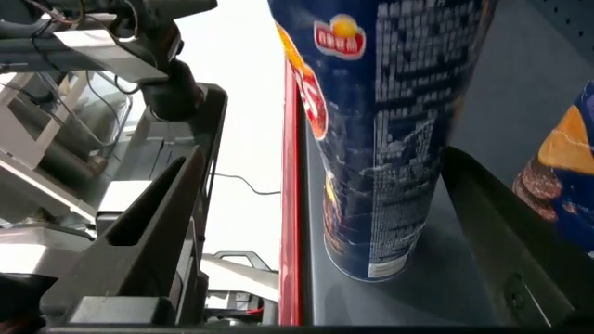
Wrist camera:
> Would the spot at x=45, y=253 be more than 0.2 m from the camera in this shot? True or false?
True.
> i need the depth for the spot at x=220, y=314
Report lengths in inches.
Approximately 38.3 in.
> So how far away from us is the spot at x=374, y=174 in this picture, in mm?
Approximately 113 mm.
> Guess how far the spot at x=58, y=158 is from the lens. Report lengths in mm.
Approximately 1382 mm.
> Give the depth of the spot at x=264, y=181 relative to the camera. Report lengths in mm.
Approximately 1352 mm.
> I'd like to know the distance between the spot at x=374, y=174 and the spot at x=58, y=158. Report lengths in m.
Approximately 1.682 m.
